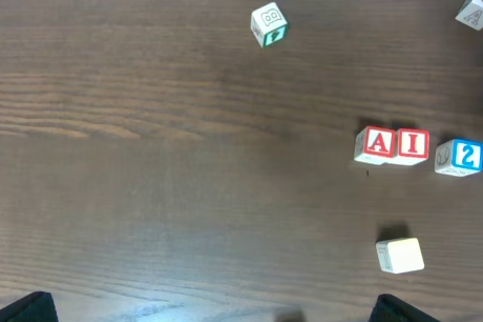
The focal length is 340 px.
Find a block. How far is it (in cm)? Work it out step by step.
Location: (399, 252)
Opposite edges: (397, 239), (402, 272)
Apparent span = √((402 - 397)² + (272 - 239)²) = 33 px
Real span ≈ 3.2 cm
Distance from the camera = focal length × real span / apparent span = 340 × 3.2 / 33 = 33.0 cm
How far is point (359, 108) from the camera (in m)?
0.383
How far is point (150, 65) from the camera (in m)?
0.406
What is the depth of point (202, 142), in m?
0.388
